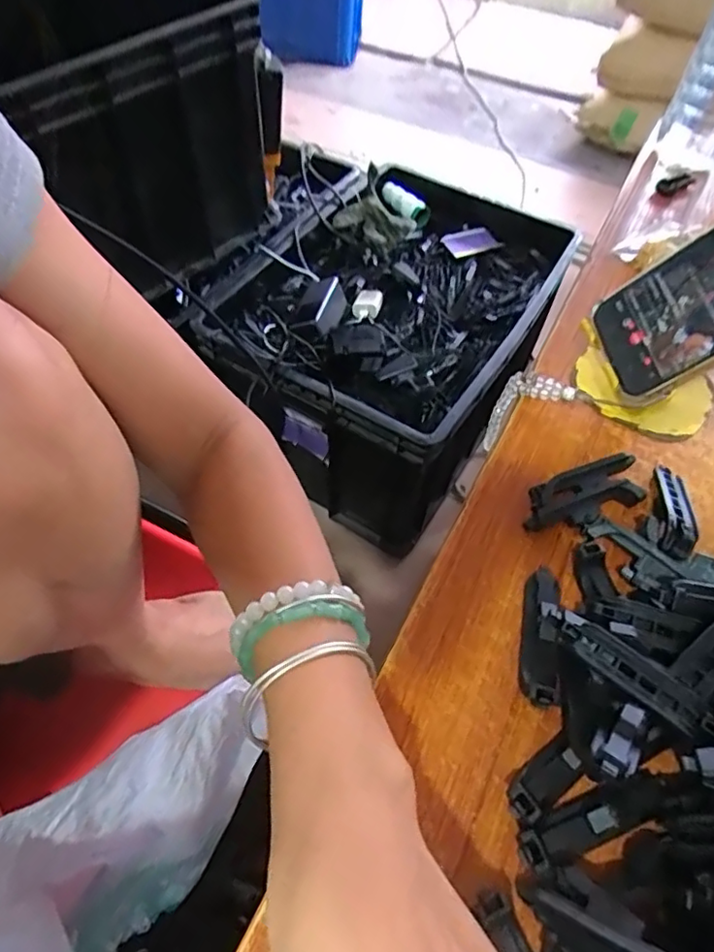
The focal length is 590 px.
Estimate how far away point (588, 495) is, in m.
0.335
